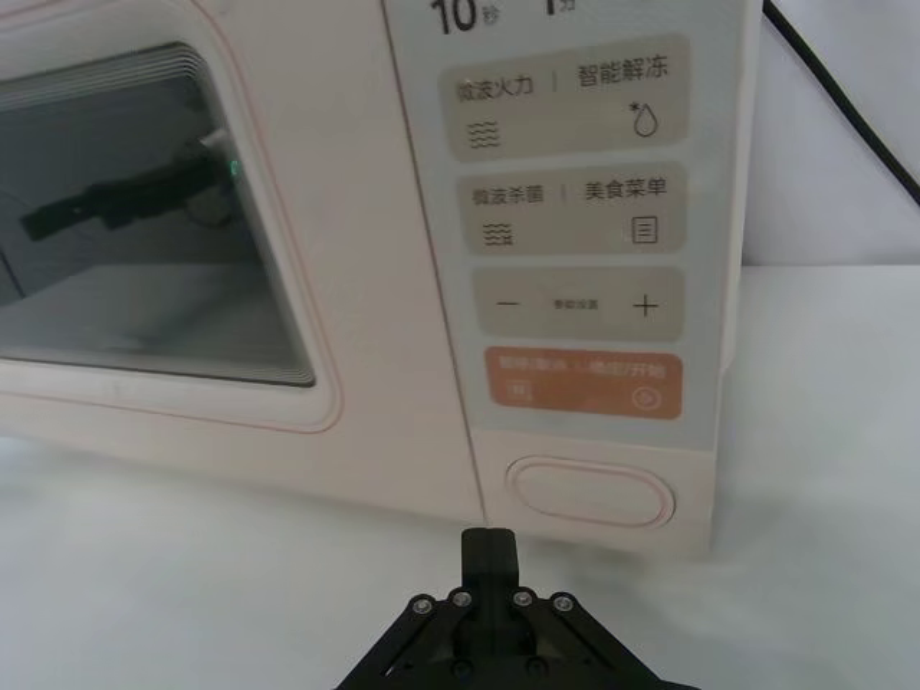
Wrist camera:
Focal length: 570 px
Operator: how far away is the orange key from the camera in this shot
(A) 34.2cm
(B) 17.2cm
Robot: (B) 17.2cm
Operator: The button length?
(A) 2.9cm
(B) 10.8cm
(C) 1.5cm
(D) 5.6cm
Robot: (D) 5.6cm
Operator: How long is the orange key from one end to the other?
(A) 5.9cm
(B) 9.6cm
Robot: (A) 5.9cm
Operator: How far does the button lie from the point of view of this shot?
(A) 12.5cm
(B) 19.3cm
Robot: (B) 19.3cm
